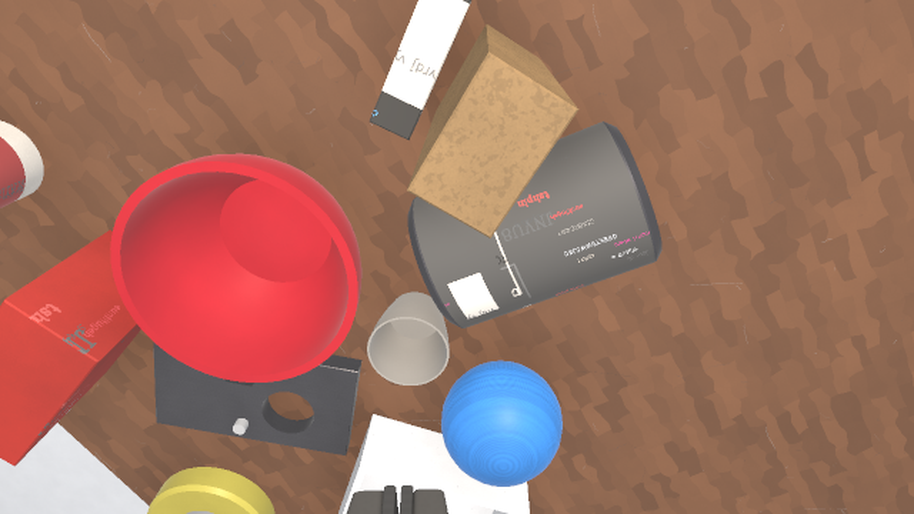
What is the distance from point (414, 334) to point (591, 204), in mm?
159
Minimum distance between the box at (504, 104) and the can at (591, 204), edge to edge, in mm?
5
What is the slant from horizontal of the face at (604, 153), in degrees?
55
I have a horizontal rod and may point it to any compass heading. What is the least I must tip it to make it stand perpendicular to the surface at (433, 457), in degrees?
0
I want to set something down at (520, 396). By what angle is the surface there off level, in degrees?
66
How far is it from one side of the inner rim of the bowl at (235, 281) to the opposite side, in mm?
112
